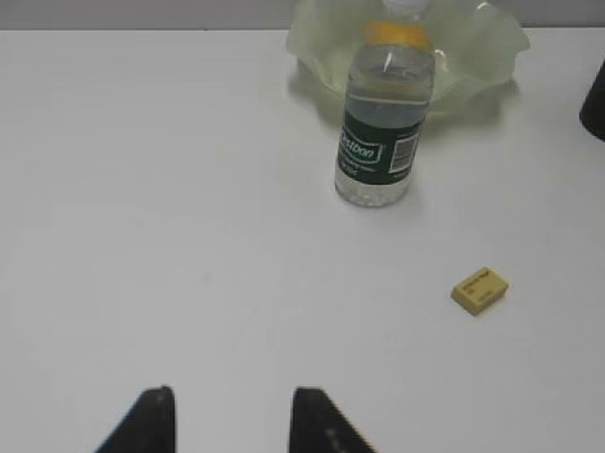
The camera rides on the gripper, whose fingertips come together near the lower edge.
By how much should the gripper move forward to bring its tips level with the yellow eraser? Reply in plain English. The gripper's remaining advance to be level with the yellow eraser is 11.7 inches.
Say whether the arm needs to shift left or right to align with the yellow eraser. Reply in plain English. To center on the yellow eraser, the arm must translate right.
